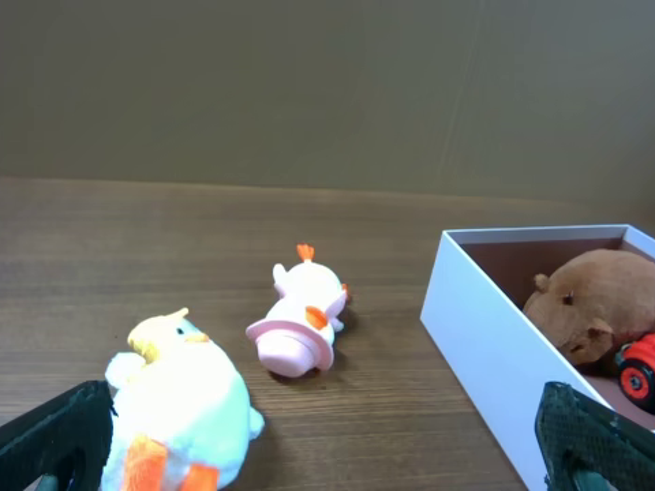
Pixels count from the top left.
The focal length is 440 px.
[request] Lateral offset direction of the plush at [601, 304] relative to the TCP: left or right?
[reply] right
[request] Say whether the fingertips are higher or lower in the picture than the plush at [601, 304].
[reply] lower
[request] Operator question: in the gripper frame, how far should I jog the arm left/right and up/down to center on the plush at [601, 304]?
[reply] right 7.8 inches and down 4.2 inches
